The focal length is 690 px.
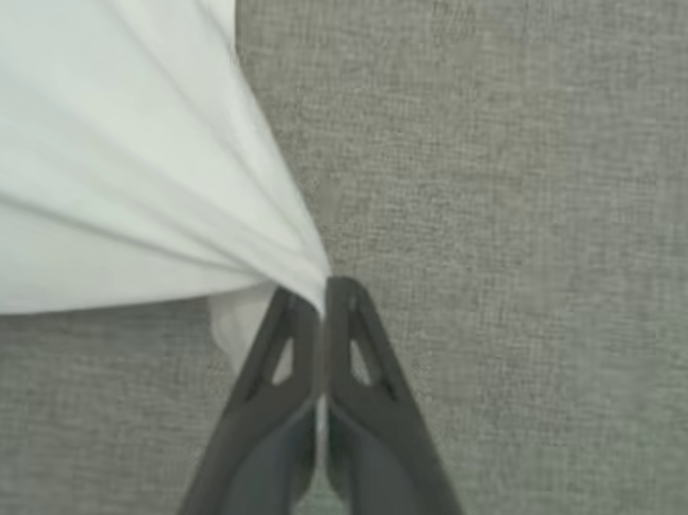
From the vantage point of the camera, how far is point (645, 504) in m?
0.149

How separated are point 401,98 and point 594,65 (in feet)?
0.153

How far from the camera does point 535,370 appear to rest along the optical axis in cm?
15.1

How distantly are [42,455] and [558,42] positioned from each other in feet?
0.488

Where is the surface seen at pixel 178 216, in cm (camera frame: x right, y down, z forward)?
(-2.8, -0.7, 11.5)

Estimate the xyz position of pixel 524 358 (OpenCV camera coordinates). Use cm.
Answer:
(3.9, 2.2, 15.1)

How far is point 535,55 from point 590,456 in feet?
0.297

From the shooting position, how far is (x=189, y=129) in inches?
4.70

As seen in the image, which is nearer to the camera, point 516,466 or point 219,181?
point 219,181

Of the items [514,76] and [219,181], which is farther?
[514,76]

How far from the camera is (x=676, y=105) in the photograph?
0.163 m

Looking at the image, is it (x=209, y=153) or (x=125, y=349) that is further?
(x=125, y=349)

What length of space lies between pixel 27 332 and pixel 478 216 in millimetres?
102

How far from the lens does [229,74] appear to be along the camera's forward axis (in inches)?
4.99

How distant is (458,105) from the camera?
0.519ft

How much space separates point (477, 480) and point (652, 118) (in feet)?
0.300

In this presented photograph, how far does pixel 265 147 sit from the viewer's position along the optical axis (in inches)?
4.78

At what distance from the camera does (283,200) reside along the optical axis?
0.117 meters

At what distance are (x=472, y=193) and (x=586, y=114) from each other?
0.033m

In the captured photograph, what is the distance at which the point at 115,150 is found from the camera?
0.389ft

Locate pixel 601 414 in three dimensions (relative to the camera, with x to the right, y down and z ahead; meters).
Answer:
(0.055, 0.033, 0.151)
